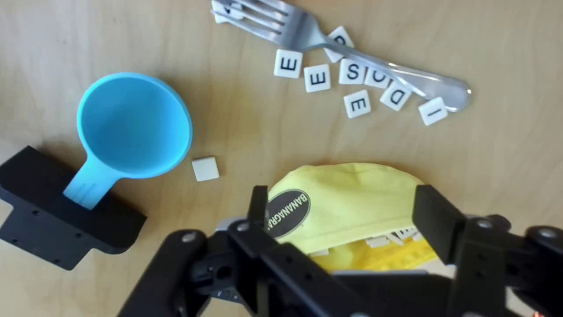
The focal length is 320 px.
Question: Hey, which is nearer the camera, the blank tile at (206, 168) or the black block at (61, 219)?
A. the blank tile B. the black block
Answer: B. the black block

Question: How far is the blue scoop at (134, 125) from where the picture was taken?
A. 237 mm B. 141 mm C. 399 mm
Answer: A. 237 mm

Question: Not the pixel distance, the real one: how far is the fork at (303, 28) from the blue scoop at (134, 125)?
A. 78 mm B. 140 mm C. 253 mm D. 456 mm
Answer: B. 140 mm

